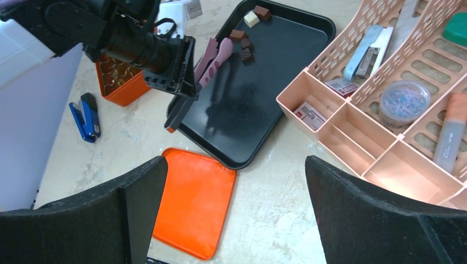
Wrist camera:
Suppose the fingertips of the gripper sit at the origin. Along the camera axes, x right, y down, z forward, where is the orange lid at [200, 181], in m?
Answer: (-0.075, 0.077, 0.334)
